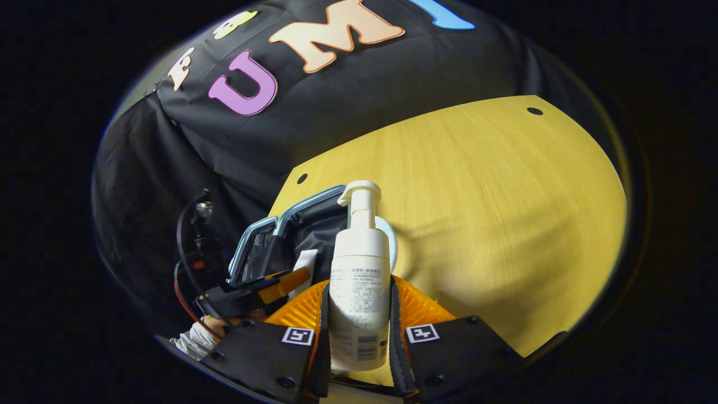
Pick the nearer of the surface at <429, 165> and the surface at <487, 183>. The surface at <487, 183>.
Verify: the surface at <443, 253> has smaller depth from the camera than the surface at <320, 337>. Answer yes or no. No.
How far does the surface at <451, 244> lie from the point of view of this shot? 24.5 cm.
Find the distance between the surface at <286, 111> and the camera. 56.0 cm.
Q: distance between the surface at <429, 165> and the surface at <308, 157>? 56.5 cm.
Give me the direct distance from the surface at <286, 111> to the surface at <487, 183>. 68.8 cm.
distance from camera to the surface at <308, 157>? 75.9 cm.
